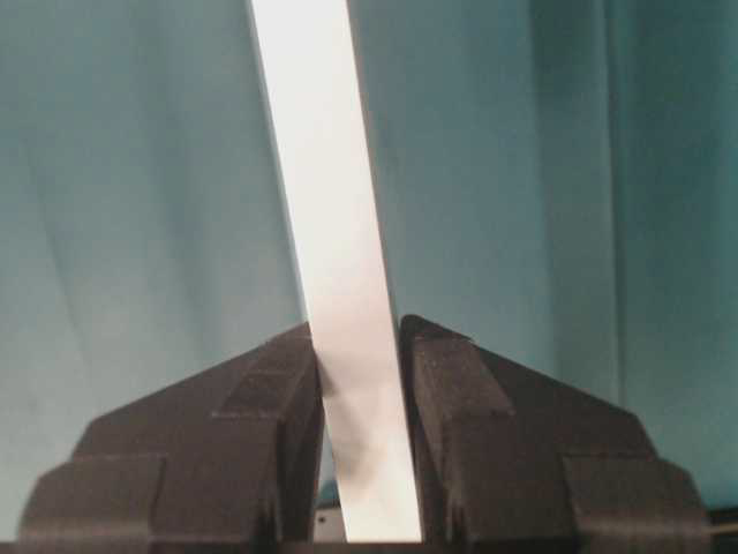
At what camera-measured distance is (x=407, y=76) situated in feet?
1.379

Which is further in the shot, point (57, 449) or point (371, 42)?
point (57, 449)

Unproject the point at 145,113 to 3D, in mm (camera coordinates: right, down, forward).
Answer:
(-125, -100, 428)

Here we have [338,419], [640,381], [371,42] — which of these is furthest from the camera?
[640,381]

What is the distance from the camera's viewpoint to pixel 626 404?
47.1 cm

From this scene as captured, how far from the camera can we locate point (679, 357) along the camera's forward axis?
459 millimetres

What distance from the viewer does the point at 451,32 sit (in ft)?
1.352

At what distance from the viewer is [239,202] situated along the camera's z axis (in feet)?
1.454

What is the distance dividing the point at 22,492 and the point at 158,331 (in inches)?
6.01

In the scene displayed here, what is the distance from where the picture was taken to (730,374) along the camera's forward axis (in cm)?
46.1

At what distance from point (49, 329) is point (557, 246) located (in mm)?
315

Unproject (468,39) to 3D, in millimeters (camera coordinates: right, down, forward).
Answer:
(58, -137, 413)

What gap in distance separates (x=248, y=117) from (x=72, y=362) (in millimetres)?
192

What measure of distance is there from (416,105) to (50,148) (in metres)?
0.213

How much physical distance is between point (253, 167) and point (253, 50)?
66 mm

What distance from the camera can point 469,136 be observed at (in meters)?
0.429

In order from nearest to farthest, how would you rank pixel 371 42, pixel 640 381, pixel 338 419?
pixel 338 419
pixel 371 42
pixel 640 381

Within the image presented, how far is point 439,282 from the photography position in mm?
453

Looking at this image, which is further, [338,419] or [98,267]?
[98,267]

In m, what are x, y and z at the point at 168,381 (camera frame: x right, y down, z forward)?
(-0.124, 0.059, 0.474)

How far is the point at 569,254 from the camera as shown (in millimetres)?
445

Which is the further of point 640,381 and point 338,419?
point 640,381

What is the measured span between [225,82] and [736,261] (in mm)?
314
